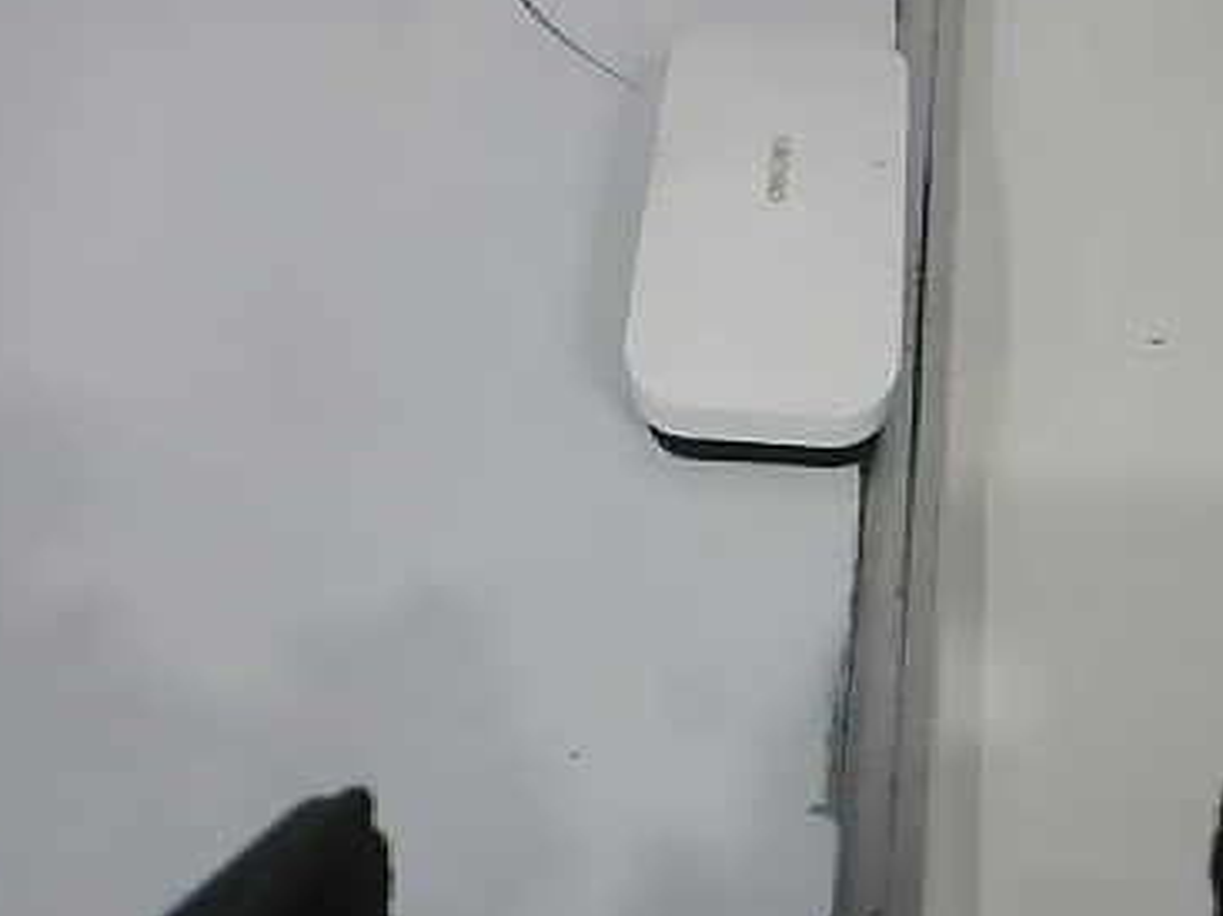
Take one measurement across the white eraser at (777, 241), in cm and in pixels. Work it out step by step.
Physical size ≈ 6.1 cm
Edges: (642, 229), (905, 253)
Size in pixels = √((905 - 642)² + (253 - 229)²) = 264 px
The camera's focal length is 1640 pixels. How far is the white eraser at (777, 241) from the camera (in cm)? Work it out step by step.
Depth = focal length × physical size / size in pixels = 1640 × 6.1 / 264 = 37.9 cm
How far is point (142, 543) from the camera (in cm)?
35.5
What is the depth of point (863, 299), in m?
0.37
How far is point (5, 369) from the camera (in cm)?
38.0
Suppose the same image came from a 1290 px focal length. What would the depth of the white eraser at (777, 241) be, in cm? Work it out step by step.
Depth = focal length × physical size / size in pixels = 1290 × 6.1 / 264 = 29.8 cm
